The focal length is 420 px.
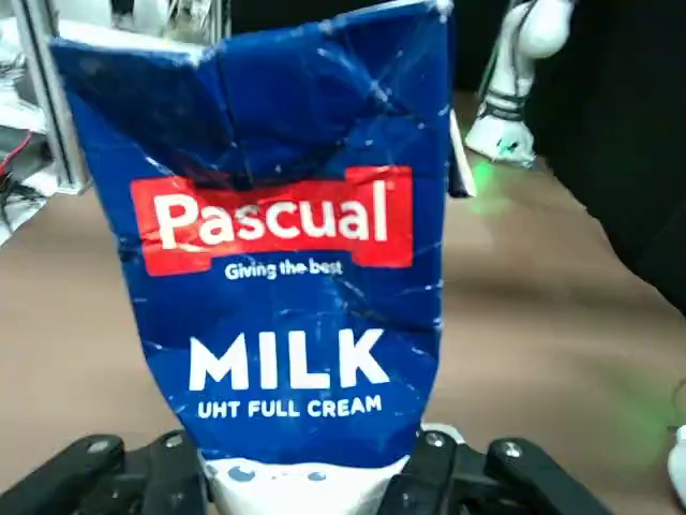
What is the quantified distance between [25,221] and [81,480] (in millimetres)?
752

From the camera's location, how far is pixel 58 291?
0.58 metres

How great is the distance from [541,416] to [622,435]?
0.11 metres

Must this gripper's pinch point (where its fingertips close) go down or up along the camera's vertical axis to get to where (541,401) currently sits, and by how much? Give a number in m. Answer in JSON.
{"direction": "down", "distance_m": 0.142}

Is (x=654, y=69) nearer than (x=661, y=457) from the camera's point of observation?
No

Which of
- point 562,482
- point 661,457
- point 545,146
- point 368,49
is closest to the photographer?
point 368,49

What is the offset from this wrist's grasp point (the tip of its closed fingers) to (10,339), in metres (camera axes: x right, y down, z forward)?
(-0.404, 0.043, 0.351)

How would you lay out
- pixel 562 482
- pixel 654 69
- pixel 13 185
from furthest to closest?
pixel 654 69 → pixel 13 185 → pixel 562 482

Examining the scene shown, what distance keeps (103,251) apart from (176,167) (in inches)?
26.43

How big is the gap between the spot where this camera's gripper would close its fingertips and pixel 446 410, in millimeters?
431

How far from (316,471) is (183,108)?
76 mm

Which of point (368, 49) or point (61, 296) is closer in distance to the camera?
point (368, 49)

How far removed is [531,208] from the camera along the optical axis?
3.383 ft

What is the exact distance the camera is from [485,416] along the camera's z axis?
540mm

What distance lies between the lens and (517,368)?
614 mm

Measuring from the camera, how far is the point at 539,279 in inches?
31.50

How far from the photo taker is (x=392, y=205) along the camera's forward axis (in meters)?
0.08

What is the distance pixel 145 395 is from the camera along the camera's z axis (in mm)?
482

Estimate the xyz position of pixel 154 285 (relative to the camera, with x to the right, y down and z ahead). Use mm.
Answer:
(-39, 5, 84)

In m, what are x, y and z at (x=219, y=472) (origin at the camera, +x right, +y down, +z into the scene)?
(-0.027, 0.046, 0.090)

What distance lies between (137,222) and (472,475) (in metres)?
0.09

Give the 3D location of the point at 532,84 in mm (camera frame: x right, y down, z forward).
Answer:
(520, -497, 1145)

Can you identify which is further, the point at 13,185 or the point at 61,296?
the point at 13,185

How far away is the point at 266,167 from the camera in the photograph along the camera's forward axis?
78 mm

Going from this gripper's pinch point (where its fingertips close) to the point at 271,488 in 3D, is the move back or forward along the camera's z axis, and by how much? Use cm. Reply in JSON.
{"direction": "back", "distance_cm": 6.9}

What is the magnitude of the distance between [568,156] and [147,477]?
133.8 cm

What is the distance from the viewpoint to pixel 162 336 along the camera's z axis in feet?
0.28
